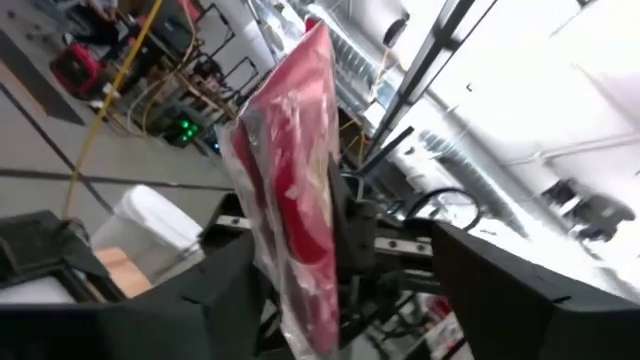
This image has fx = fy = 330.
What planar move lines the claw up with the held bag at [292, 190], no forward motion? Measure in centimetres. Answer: 1.8 cm to the left and 2.6 cm up.
